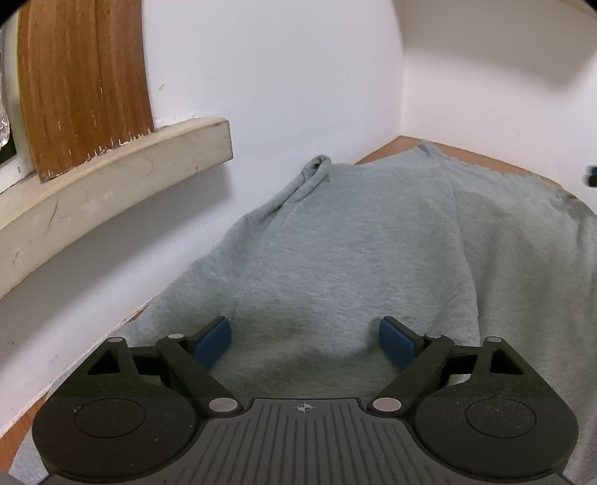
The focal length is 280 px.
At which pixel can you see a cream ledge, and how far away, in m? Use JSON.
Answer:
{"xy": [112, 175], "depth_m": 0.102}

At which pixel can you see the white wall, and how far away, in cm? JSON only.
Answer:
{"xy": [280, 74], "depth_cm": 21.6}

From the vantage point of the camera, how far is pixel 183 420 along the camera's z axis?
0.049m

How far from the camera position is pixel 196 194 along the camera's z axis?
192 millimetres

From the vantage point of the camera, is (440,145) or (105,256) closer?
(105,256)

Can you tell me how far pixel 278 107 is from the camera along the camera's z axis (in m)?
0.233

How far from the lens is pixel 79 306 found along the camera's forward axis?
12.9cm

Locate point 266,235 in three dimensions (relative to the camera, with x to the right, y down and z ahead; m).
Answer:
(-0.031, -0.013, 0.218)

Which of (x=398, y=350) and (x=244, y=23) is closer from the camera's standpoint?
(x=398, y=350)

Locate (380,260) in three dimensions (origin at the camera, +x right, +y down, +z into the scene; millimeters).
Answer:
(53, 7, 191)

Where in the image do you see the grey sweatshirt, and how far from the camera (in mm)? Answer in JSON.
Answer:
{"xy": [354, 238], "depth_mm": 211}

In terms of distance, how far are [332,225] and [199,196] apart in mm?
109

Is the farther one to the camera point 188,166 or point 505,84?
point 505,84

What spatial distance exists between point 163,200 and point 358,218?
6.24 inches

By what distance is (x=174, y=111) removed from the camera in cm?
15.0

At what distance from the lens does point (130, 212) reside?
149 mm

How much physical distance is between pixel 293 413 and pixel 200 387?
2.8cm

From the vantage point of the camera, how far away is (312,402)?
2.38 inches

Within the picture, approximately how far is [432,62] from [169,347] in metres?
0.651

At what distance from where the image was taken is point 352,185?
0.288m
